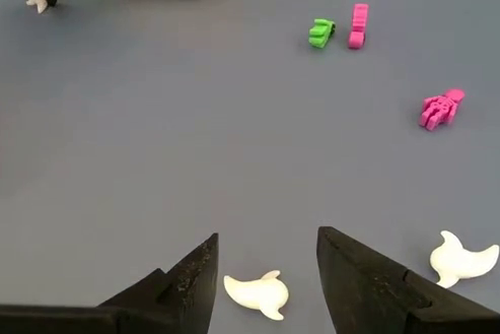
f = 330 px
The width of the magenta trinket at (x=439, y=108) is 1.9 centimetres.
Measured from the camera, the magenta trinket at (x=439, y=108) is 20.4 centimetres away.
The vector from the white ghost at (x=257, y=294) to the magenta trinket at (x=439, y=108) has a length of 16.4 centimetres.
